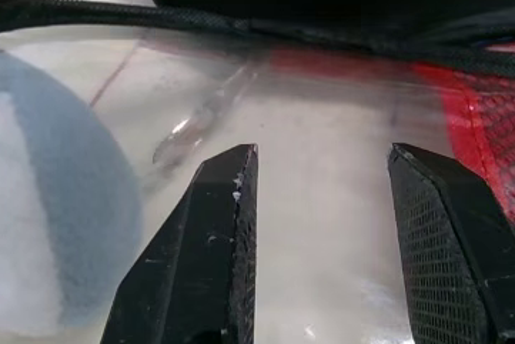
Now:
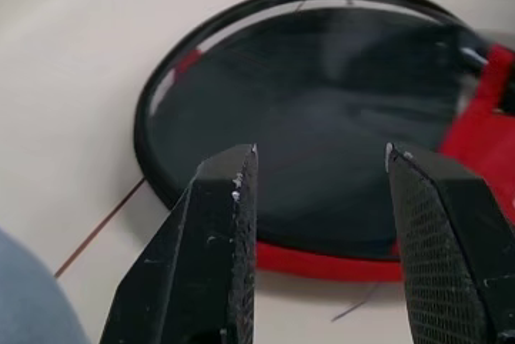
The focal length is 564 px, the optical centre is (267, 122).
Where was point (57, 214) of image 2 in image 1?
[78, 55]
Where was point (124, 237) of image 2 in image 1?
[150, 68]
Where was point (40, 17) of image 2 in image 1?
out of view
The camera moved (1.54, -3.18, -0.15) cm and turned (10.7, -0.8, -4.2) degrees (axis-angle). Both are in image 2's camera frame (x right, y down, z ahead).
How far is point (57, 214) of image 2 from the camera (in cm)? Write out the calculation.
In image 1: (78, 55)
Lens distortion: small
With the camera's turn undone = (78, 55) rotated by (-10.7, 0.8, 4.2) degrees = (89, 147)
Disparity in y = 147 - 214 = -67 px
Pixels from centre = 147 - 122 = 25 px
Depth = (focal length * move down - pixels from centre * move ahead) / disparity = (564 * (-3.18) - 25 * (-0.15)) / (-67) = (-1793.52 - (-3.75)) / (-67) = -1789.77 / (-67) = 26.7 cm
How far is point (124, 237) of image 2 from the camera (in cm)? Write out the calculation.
In image 1: (150, 68)
Lens distortion: small
With the camera's turn undone = (150, 68) rotated by (-10.7, 0.8, 4.2) degrees = (159, 165)
Disparity in y = 165 - 237 = -72 px
Pixels from centre = 165 - 122 = 43 px
Depth = (focal length * move down - pixels from centre * move ahead) / disparity = (564 * (-3.18) - 43 * (-0.15)) / (-72) = (-1793.52 - (-6.45)) / (-72) = -1787.07 / (-72) = 24.8 cm
